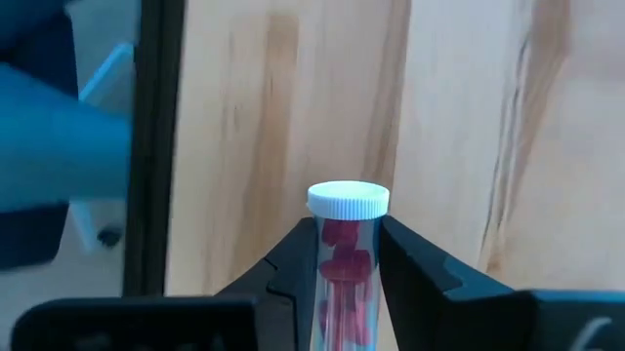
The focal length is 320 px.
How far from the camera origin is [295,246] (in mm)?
81

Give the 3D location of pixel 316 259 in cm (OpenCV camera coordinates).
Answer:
(0.0, 2.5, 9.3)

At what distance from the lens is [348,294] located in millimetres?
95

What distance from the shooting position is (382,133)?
12.3 centimetres

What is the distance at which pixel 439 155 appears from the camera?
120mm

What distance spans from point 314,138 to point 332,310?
6.4 cm

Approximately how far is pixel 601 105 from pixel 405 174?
72mm

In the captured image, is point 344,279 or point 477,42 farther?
point 477,42

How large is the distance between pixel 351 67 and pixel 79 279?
45.21 inches

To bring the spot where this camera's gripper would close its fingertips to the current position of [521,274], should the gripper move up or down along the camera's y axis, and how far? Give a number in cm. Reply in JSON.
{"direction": "down", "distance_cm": 1.9}

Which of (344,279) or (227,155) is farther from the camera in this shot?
(227,155)

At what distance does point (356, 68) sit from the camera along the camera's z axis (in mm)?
123

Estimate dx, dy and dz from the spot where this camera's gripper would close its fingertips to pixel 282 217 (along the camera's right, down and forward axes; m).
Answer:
(-0.025, -0.001, 0.021)

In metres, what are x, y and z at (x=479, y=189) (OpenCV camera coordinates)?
(0.061, 0.006, 0.119)

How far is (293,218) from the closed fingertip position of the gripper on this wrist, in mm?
29

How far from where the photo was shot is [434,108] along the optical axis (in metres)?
0.120

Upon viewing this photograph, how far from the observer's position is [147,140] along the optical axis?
13.5 cm

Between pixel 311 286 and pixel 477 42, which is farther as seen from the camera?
pixel 477 42

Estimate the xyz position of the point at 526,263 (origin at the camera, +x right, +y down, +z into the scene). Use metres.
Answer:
(0.078, 0.033, 0.118)

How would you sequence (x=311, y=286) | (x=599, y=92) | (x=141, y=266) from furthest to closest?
(x=141, y=266) → (x=599, y=92) → (x=311, y=286)

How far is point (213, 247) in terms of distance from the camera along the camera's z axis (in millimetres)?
136

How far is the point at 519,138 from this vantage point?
0.380ft

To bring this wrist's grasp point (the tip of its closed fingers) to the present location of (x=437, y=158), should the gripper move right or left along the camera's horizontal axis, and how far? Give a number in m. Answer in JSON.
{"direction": "right", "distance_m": 0.035}

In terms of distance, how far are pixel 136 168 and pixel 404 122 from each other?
0.115 meters

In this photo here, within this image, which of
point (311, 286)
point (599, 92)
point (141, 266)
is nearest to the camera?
point (311, 286)

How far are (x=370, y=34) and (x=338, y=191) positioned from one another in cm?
6.5
